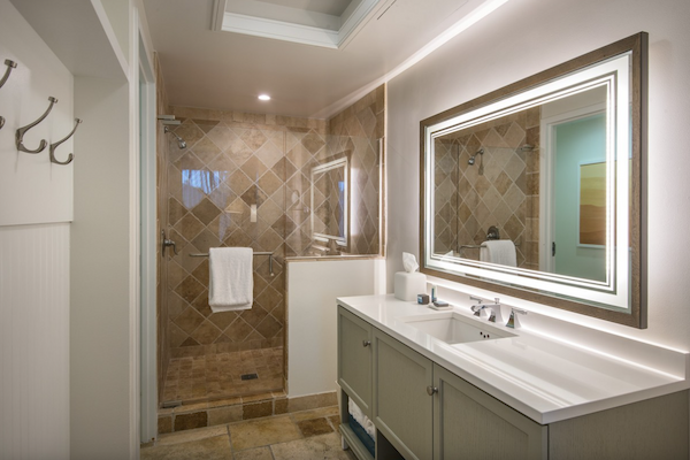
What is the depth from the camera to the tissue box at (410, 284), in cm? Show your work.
Opposite edges: (394, 286), (426, 286)
Actual size across the view ≈ 18.2 cm
Size in pixels = 426 − 394 = 32 px
Focal length ≈ 430 px
Distance from the camera = focal length × actual size ÷ size in pixels = 430 × 18.2 ÷ 32 = 244.6 cm
